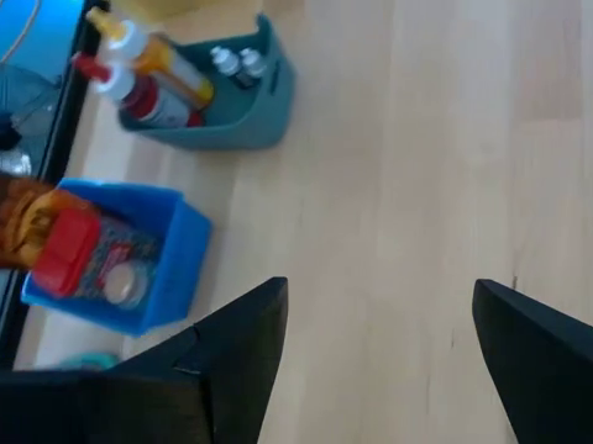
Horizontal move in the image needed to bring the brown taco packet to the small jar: right.
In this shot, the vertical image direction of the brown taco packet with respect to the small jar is up.
